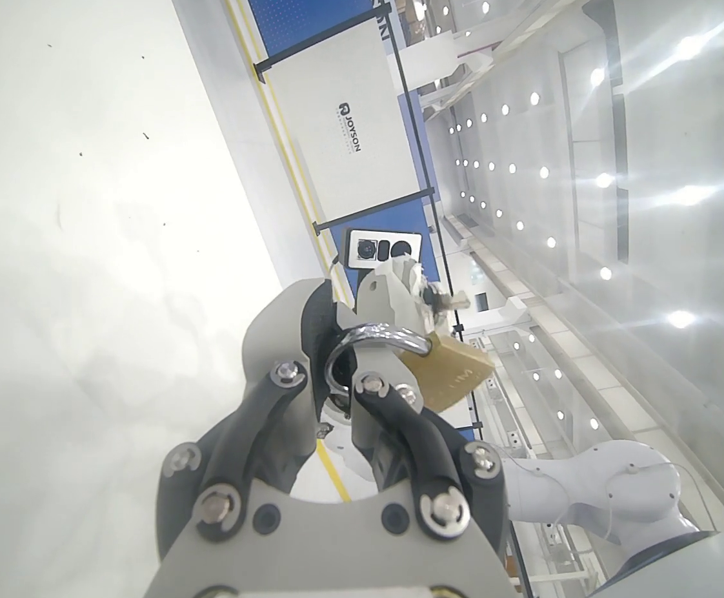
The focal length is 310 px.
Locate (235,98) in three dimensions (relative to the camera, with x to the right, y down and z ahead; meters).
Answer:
(-0.933, -1.489, 2.208)

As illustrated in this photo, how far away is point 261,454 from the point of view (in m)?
0.072

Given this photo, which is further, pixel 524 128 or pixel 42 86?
pixel 524 128

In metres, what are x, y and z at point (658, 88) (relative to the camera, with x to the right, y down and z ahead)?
(3.393, -2.396, 3.423)

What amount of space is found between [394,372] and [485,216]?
349.51 inches

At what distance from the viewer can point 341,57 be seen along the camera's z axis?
249.0cm

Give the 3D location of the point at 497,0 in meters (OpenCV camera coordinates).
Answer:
(2.371, -5.191, 5.264)

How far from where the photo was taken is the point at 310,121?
107.50 inches

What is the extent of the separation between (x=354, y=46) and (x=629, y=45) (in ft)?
11.910

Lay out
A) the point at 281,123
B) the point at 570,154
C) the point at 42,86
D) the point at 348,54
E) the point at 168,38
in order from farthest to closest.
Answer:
the point at 570,154 → the point at 281,123 → the point at 348,54 → the point at 168,38 → the point at 42,86

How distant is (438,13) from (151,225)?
7.875 meters

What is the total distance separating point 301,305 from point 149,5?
548 millimetres

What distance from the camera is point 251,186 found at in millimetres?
2129

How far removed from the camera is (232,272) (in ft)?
1.488

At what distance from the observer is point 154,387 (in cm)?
27.5

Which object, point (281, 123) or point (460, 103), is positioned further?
point (460, 103)

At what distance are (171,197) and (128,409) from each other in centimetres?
24.6

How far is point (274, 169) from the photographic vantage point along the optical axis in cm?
261.8

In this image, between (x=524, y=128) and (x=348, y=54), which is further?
(x=524, y=128)

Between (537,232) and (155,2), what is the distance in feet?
23.852

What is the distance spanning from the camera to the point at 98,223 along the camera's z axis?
0.827ft

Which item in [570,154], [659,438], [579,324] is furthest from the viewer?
[579,324]

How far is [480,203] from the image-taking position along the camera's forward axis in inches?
323.09
